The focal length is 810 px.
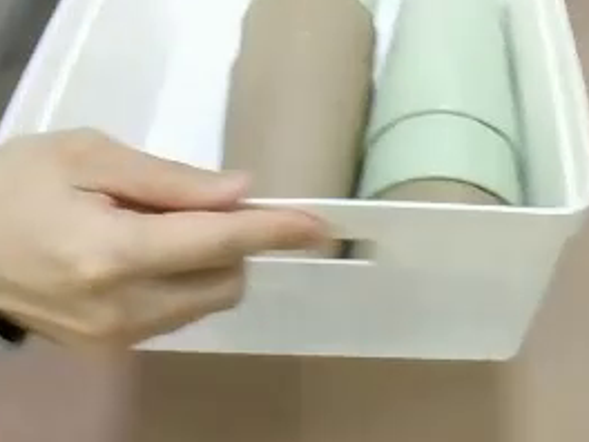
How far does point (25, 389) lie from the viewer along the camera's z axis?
0.62 m

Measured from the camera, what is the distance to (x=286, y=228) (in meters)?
0.30

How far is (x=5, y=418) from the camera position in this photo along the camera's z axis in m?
0.61

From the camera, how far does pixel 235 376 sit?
61.6cm

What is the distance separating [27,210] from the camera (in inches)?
11.64

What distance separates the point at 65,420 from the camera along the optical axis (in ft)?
1.98

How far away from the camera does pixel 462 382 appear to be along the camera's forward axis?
0.59 m

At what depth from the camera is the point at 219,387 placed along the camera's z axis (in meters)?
0.61

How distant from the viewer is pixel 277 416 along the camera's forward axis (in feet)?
1.94
